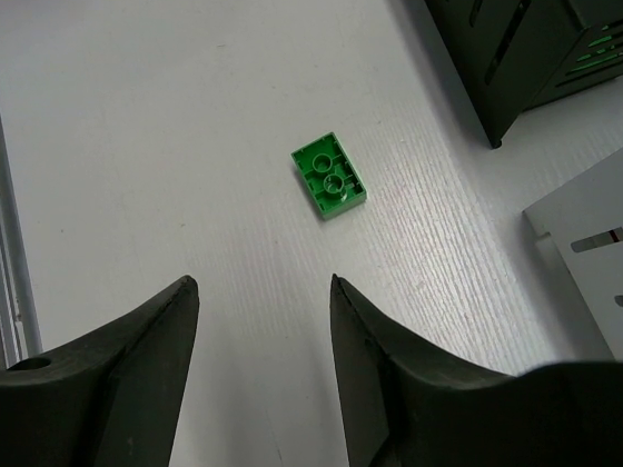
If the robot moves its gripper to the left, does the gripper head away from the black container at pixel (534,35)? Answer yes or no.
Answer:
yes
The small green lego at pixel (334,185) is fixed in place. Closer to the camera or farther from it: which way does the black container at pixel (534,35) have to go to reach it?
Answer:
farther
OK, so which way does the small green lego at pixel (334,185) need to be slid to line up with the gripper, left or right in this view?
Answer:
left
